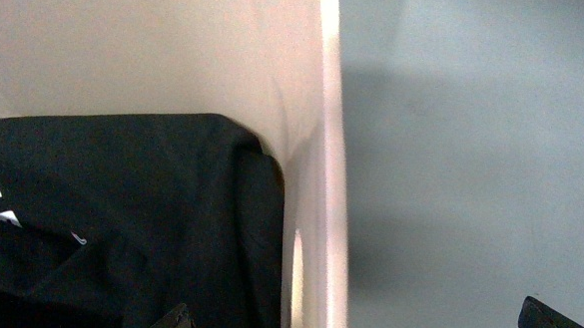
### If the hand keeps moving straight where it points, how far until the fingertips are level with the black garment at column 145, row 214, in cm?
9.4

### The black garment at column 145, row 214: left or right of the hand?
left

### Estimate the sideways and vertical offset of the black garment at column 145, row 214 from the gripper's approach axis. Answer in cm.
9.2 left, 2.5 down

